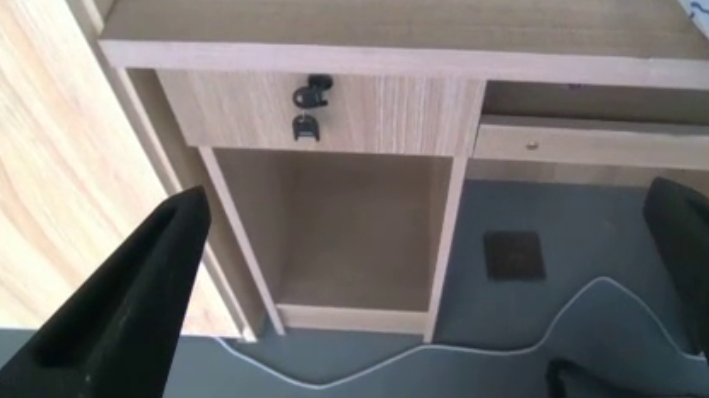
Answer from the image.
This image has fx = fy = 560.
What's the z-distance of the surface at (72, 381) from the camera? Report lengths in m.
0.080 meters

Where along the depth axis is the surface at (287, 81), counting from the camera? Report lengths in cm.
49.7 centimeters

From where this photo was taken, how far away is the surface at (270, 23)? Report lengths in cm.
46.4 centimeters

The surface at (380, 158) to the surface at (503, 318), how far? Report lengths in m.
0.394 meters

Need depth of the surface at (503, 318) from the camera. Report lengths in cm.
105.8 centimeters

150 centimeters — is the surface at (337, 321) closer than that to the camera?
yep

